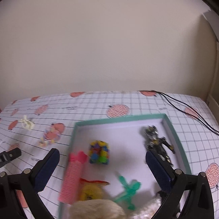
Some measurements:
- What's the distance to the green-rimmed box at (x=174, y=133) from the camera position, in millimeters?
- The depth is 194 millimeters.
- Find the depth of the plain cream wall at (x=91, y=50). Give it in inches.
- It's roughly 14.5 inches from the lens.
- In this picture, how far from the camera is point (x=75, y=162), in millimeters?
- I'd estimate 162 millimeters.
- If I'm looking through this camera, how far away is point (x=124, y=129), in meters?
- The depth is 0.249 meters.
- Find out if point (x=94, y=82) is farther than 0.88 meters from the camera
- no
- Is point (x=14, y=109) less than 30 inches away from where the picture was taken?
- yes
